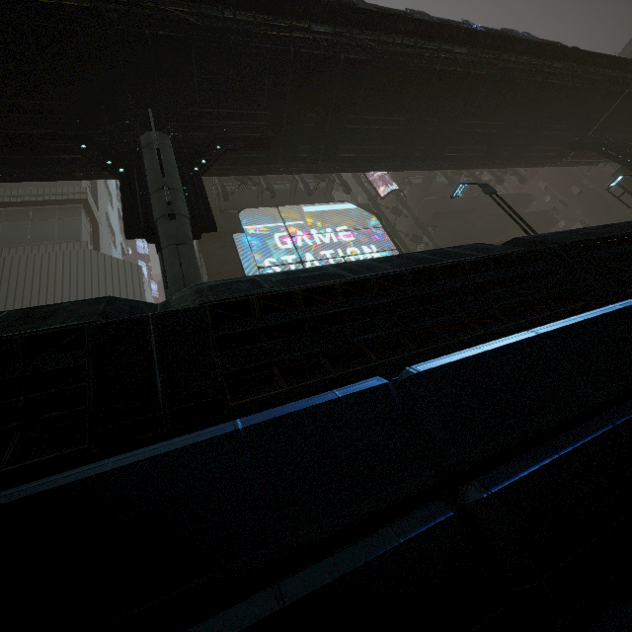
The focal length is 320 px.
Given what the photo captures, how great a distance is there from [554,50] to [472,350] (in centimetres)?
1925

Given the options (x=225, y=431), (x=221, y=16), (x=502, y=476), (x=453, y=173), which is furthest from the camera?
(x=453, y=173)

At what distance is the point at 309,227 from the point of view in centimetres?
1938

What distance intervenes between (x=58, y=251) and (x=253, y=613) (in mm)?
25474

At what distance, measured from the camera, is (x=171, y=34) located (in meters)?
8.79

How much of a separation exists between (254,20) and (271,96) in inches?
77.4

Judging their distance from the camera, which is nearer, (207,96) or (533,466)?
(533,466)

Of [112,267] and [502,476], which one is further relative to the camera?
[112,267]

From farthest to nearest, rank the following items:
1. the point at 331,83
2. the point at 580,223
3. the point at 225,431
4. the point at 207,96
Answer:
the point at 580,223
the point at 331,83
the point at 207,96
the point at 225,431

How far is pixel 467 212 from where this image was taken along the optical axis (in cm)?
2536

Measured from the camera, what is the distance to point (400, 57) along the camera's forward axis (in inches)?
456

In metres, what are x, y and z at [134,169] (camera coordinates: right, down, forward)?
(-5.07, -4.10, 8.84)

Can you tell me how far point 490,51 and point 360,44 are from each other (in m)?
6.20

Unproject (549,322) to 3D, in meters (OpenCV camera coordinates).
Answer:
(2.90, 0.08, 3.92)

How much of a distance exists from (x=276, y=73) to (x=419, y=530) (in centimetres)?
1280

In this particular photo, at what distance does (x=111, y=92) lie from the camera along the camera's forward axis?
9.34m

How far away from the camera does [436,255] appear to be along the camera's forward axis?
498cm

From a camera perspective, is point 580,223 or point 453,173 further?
point 580,223

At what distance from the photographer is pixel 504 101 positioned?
14656 mm

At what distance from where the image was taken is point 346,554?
1864 mm

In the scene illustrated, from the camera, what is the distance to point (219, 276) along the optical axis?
656 inches

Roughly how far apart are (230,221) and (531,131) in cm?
1724

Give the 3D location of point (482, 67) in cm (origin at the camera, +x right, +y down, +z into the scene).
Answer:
(679, -1014, 1290)
